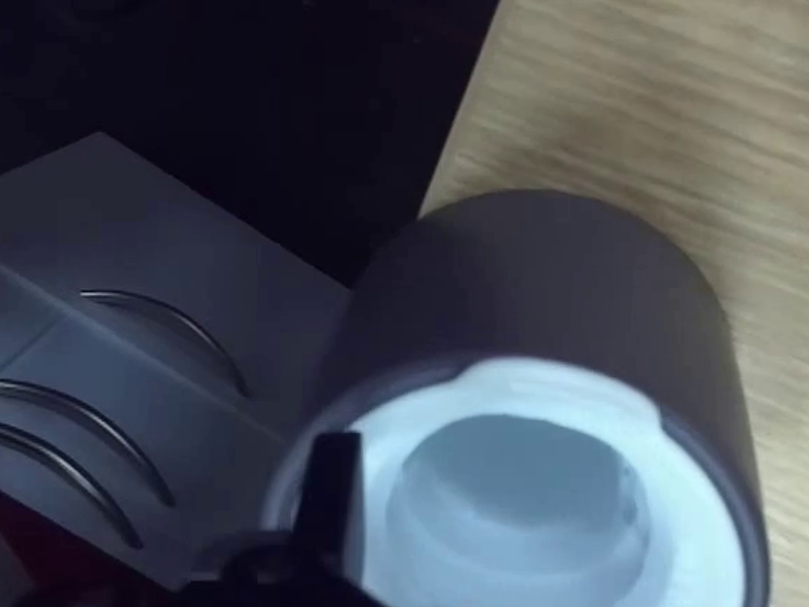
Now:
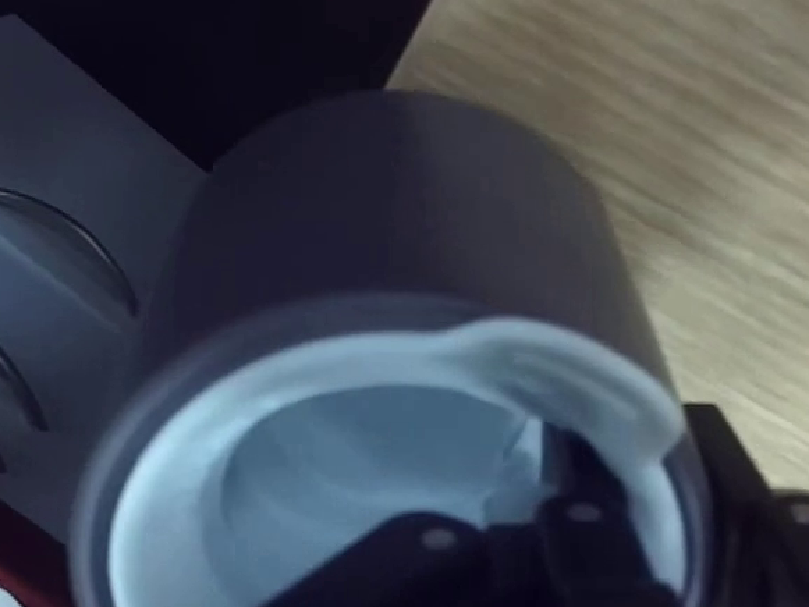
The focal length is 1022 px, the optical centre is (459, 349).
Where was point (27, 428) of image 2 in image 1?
[157, 506]
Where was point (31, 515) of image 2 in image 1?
[170, 586]
